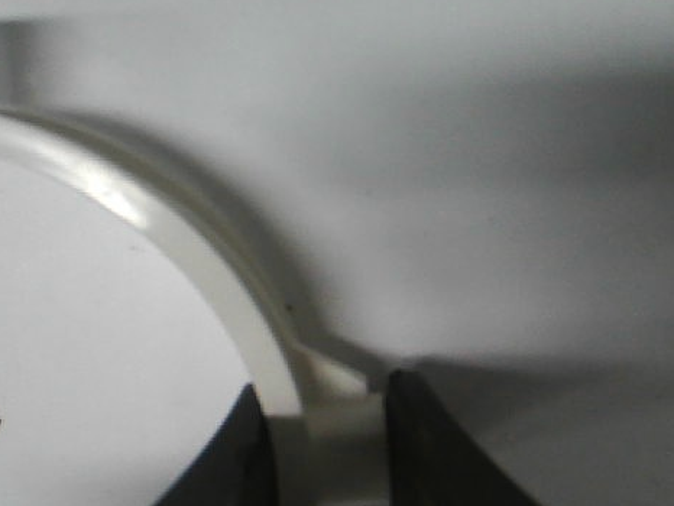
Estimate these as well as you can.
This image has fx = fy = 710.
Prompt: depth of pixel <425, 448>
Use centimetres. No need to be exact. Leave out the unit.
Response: 9

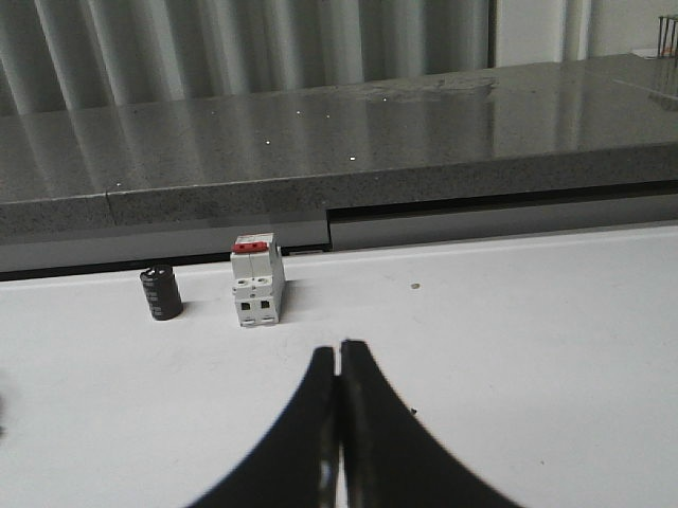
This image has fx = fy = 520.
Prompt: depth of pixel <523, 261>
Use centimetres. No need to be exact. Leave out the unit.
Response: 53

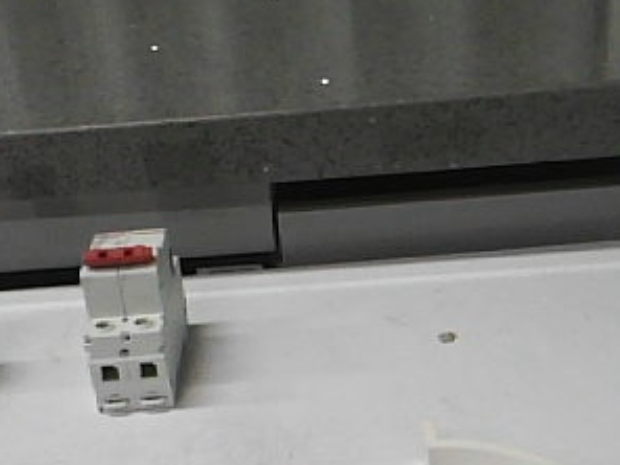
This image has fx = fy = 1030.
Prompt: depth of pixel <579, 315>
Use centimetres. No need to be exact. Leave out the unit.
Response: 52

